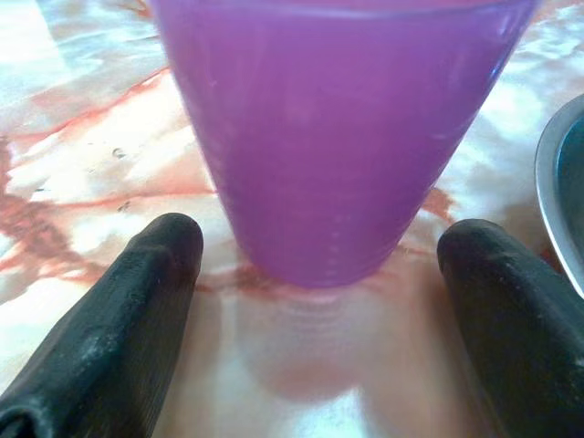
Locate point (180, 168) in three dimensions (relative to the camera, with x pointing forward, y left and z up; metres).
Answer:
(0.154, 0.046, 0.020)

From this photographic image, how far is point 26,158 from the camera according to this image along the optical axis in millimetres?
159

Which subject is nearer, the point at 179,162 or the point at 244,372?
the point at 244,372

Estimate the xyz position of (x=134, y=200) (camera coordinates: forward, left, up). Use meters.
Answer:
(0.141, 0.060, 0.006)

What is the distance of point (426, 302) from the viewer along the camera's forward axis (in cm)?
10.9

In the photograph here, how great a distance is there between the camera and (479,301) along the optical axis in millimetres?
78

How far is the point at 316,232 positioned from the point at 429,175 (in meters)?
0.03

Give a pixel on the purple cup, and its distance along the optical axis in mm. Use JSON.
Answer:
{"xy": [338, 127], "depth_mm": 64}

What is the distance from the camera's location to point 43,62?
0.730 ft

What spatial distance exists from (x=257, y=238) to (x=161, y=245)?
0.03m

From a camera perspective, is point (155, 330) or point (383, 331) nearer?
point (155, 330)

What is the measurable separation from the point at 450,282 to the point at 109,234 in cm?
11.0

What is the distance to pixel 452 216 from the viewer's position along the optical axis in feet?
0.44

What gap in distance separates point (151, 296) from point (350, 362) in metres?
0.06

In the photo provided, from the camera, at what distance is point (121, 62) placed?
222mm

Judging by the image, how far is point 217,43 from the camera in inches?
2.13

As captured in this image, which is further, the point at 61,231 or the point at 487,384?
the point at 61,231

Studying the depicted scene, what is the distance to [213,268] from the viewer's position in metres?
0.12
